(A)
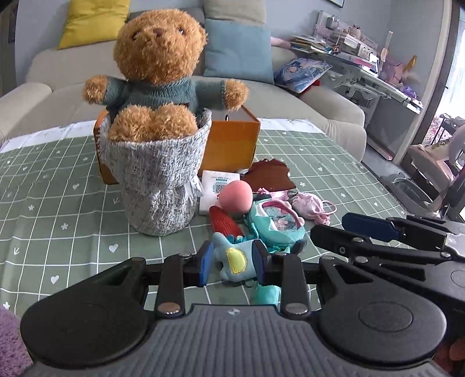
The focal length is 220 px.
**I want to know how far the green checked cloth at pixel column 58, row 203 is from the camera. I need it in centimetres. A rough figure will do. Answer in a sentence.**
Along the camera's viewing axis, the green checked cloth at pixel column 58, row 203 is 29cm out.

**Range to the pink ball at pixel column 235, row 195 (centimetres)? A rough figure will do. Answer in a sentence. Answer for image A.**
Along the camera's viewing axis, the pink ball at pixel column 235, row 195 is 32cm out.

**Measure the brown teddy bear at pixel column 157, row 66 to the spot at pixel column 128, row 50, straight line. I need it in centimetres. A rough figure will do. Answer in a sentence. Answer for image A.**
The segment joining the brown teddy bear at pixel column 157, row 66 and the spot at pixel column 128, row 50 has a length of 4cm.

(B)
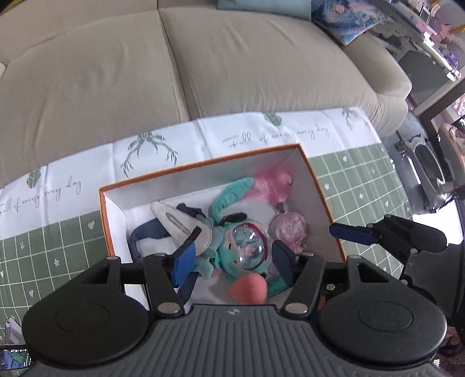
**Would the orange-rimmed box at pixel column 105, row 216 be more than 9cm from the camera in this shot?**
yes

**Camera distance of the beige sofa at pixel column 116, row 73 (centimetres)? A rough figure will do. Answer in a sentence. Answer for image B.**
The camera is separated from the beige sofa at pixel column 116, row 73 by 42cm.

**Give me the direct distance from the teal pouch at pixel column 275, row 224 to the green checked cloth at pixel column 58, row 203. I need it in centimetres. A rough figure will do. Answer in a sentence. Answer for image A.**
From the teal pouch at pixel column 275, row 224 to the green checked cloth at pixel column 58, row 203 it is 38cm.

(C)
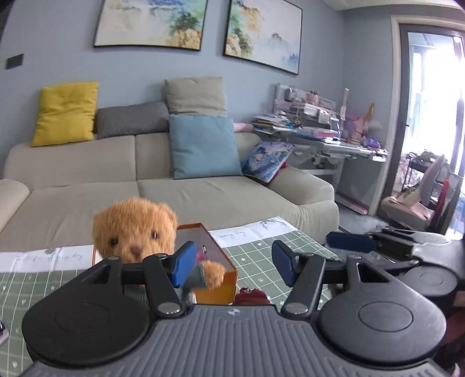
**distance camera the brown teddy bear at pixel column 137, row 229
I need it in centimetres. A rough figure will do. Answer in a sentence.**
Looking through the camera, the brown teddy bear at pixel column 137, row 229 is about 22cm away.

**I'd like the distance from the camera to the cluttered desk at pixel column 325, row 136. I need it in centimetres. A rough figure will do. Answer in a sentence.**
In this image, the depth of the cluttered desk at pixel column 325, row 136 is roughly 126cm.

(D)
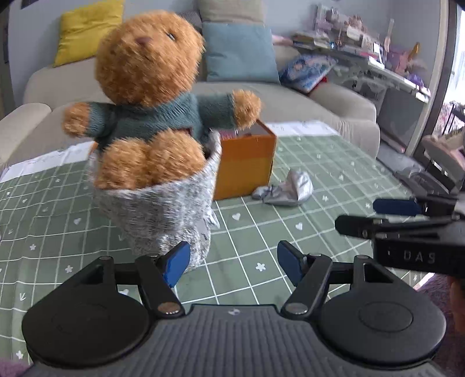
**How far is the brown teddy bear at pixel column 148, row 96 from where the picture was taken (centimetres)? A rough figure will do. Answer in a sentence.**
The brown teddy bear at pixel column 148, row 96 lies at roughly 17cm from the camera.

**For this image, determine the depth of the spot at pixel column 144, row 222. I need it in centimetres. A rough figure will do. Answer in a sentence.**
The estimated depth of the spot at pixel column 144, row 222 from the camera is 17cm.

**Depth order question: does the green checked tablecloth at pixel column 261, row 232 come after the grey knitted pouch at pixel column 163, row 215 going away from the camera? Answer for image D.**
yes

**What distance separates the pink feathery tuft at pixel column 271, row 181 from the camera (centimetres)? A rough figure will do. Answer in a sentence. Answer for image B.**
The pink feathery tuft at pixel column 271, row 181 is at a depth of 38cm.

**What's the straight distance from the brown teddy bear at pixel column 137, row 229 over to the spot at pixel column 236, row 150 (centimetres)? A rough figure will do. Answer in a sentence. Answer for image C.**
The direct distance between the brown teddy bear at pixel column 137, row 229 and the spot at pixel column 236, row 150 works out to 131cm.

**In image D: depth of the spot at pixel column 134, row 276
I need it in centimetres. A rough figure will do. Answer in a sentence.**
Along the camera's viewing axis, the spot at pixel column 134, row 276 is 8cm out.

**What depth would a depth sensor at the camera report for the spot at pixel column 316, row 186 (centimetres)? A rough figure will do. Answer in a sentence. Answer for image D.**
Looking through the camera, the spot at pixel column 316, row 186 is about 43cm away.

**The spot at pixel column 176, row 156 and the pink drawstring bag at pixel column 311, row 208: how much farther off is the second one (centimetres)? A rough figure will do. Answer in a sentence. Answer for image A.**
Compared with the spot at pixel column 176, row 156, the pink drawstring bag at pixel column 311, row 208 is farther from the lens by 15cm.

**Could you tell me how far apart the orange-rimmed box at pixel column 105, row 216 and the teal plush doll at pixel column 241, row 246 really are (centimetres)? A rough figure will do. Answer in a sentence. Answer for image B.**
A string stretched from the orange-rimmed box at pixel column 105, row 216 to the teal plush doll at pixel column 241, row 246 would measure 20cm.

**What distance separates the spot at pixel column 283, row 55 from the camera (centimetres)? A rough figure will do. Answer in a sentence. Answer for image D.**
Looking through the camera, the spot at pixel column 283, row 55 is about 121cm away.

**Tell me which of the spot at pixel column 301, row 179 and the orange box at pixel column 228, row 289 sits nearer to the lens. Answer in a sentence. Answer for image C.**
Of the orange box at pixel column 228, row 289 and the spot at pixel column 301, row 179, the one nearer the lens is the orange box at pixel column 228, row 289.

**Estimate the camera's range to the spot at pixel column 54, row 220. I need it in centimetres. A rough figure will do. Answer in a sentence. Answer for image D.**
From where the picture was taken, the spot at pixel column 54, row 220 is about 30cm away.

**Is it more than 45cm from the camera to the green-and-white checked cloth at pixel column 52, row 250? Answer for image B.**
no

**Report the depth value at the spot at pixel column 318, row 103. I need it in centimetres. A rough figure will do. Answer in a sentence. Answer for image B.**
The image puts the spot at pixel column 318, row 103 at a depth of 53cm.

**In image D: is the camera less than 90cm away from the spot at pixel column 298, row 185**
yes

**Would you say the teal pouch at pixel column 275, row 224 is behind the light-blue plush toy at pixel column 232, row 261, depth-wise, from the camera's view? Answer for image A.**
yes

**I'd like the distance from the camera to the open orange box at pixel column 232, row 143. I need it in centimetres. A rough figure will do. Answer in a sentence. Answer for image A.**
The z-distance from the camera to the open orange box at pixel column 232, row 143 is 38cm.

